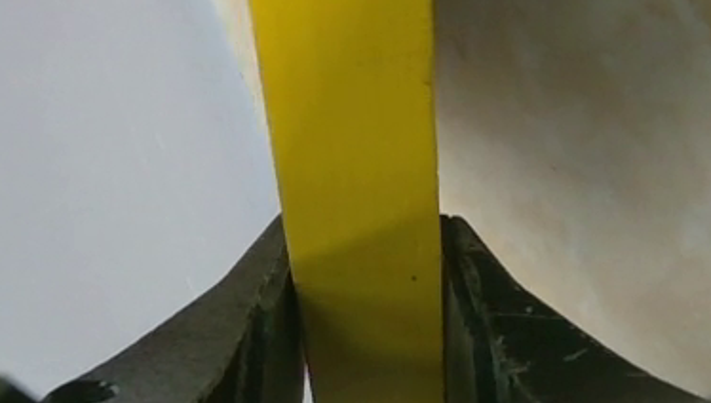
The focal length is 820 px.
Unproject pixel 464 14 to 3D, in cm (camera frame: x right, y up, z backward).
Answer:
(4.4, 7.6, -32.6)

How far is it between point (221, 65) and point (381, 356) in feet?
1.83

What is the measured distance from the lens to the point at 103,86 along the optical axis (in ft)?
2.04

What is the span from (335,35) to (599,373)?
0.04 m

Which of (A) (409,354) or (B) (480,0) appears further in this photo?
(B) (480,0)

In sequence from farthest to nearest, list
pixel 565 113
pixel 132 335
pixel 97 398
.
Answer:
pixel 132 335 → pixel 565 113 → pixel 97 398

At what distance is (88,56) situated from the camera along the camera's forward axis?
621mm

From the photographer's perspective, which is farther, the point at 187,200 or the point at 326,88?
the point at 187,200

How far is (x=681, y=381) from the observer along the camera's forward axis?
0.29m

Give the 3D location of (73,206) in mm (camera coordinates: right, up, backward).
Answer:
(-205, -3, -606)

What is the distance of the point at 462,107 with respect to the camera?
35.2cm

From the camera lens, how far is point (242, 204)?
0.65 m

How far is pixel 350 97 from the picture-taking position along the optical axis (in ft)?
0.32

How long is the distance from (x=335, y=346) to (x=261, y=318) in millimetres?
23

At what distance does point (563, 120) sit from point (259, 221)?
15.24 inches

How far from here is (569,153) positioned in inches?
11.77

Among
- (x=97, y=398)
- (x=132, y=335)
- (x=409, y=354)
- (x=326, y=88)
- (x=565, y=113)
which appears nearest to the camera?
(x=97, y=398)

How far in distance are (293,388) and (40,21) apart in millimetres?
568

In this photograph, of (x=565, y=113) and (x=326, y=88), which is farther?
(x=565, y=113)

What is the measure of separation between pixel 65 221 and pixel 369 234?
21.18 inches

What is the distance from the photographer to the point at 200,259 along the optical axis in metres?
0.63

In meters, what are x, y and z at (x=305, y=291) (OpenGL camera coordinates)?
(-0.007, -0.012, -0.113)

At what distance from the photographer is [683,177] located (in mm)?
254
